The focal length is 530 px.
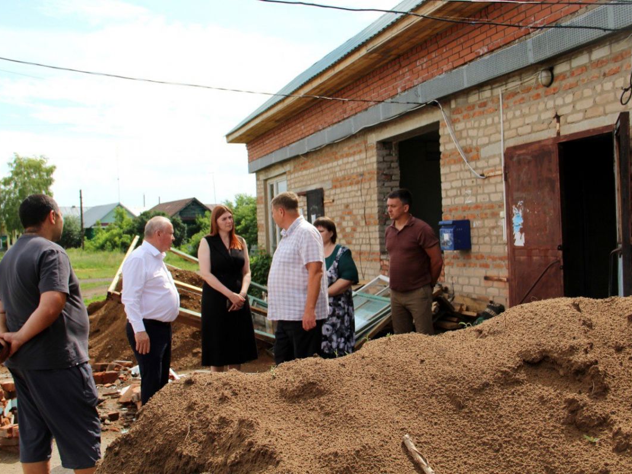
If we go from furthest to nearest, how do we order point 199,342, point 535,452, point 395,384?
point 199,342 > point 395,384 > point 535,452

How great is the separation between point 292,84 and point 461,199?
6962mm

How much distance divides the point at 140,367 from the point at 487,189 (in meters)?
4.55

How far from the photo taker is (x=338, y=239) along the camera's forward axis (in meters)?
10.3

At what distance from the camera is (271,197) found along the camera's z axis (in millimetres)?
14054

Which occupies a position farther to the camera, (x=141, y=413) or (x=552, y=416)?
(x=141, y=413)

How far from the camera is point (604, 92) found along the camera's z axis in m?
5.14

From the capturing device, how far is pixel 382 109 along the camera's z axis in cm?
851

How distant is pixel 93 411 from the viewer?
3126mm

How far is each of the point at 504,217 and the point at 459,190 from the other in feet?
2.98

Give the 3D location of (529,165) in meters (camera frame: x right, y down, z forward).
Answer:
(2.32, -0.78, 5.77)

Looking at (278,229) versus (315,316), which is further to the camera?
(278,229)

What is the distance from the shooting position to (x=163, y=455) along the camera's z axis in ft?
8.05

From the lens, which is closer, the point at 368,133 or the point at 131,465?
the point at 131,465

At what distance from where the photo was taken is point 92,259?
34176 mm

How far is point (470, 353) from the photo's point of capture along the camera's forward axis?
8.59 ft

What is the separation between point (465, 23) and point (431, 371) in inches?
201

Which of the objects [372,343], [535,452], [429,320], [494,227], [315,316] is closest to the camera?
[535,452]

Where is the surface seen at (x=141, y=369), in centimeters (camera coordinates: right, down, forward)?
(-135, 103, 418)

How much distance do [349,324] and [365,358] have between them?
204 cm

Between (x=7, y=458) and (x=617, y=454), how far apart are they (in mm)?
4472

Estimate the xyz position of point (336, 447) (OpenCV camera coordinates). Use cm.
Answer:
(8, 82, 209)

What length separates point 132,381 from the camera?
6.38 meters
